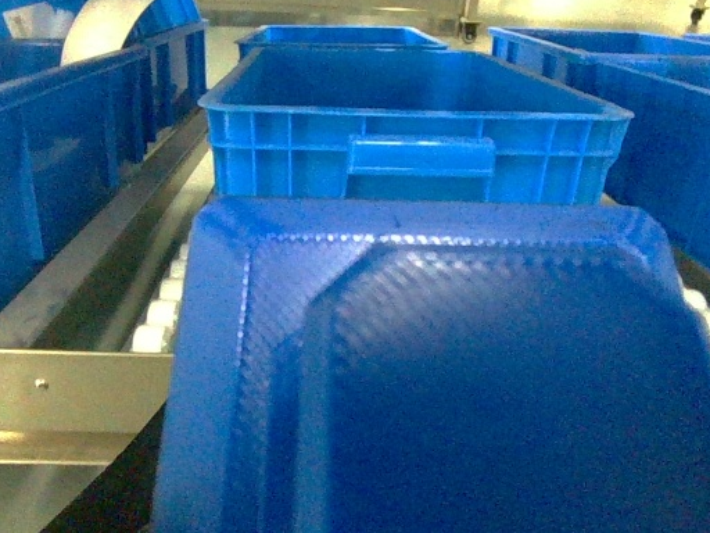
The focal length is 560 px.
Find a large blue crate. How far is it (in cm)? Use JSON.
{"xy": [354, 147], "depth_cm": 39.4}
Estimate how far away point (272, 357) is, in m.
0.090
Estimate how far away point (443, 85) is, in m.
0.815
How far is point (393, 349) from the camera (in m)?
0.074
